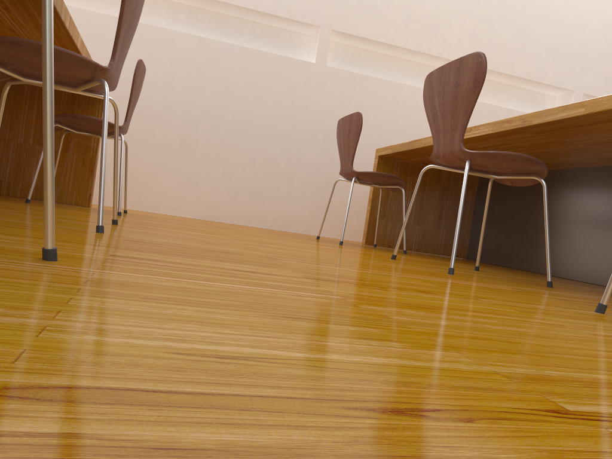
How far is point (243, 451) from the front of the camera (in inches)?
8.4

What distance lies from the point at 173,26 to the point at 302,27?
0.91 m

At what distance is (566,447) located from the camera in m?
0.27

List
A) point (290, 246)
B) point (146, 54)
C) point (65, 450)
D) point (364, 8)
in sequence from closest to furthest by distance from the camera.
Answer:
point (65, 450)
point (290, 246)
point (146, 54)
point (364, 8)

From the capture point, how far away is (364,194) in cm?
390

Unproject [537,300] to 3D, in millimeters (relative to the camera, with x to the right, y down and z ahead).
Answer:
(488, 151, 1118)

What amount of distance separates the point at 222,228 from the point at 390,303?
1.96 meters

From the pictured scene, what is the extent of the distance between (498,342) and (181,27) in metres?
3.66

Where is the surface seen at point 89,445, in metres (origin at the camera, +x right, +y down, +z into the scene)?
(-0.08, 0.08, 0.20)

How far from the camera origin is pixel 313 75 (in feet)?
12.3

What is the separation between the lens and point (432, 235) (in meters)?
3.42

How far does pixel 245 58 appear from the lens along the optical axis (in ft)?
11.9

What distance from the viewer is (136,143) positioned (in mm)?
3458

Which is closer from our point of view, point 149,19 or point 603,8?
point 149,19

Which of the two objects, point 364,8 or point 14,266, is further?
point 364,8

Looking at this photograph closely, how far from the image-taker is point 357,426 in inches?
10.1

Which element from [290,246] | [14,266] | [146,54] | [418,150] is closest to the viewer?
[14,266]

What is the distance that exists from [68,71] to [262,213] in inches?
98.2

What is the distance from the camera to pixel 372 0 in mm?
3830

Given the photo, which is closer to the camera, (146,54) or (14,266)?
(14,266)

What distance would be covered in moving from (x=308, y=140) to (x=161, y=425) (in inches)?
142

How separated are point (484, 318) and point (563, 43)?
433 centimetres

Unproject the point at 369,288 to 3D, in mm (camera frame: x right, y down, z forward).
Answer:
(104, 97, 877)
